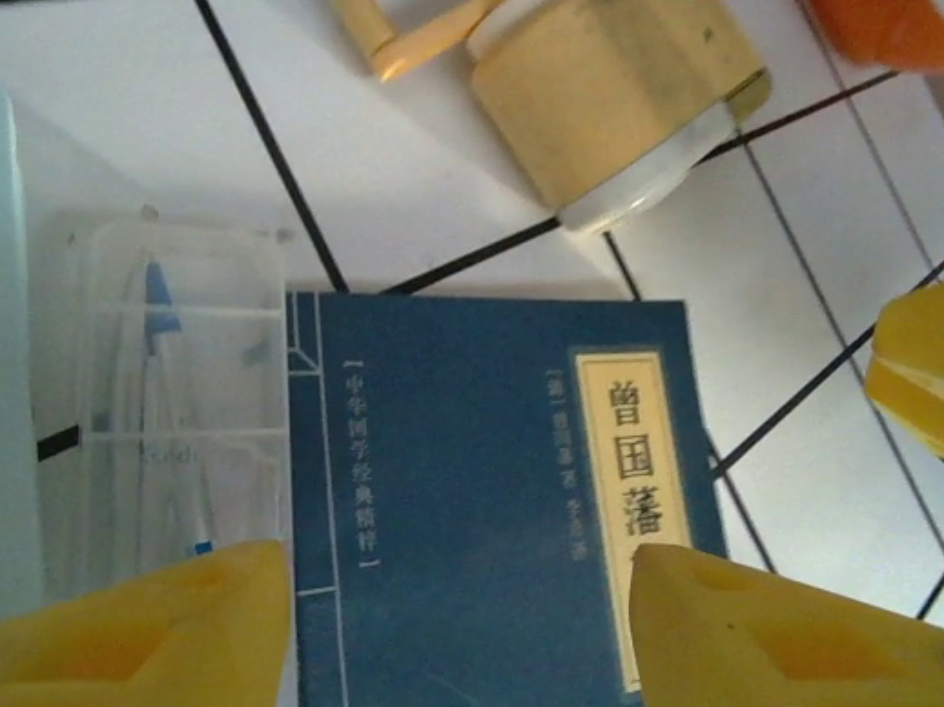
Q1. Is it at most 10 cm in a straight line from the gripper's fingertips to the crank sharpener @ <615, 73>? Return a boolean.
A1. False

Q2. If the gripper travels 10 cm the way it's pointing, do its fingertips stop short of the point level with the book @ <487, 512>? Return a boolean.
A2. False

Q3. Say whether the crank sharpener @ <615, 73> appears up or down from the book @ <487, 512> in the image.
A3. Up.

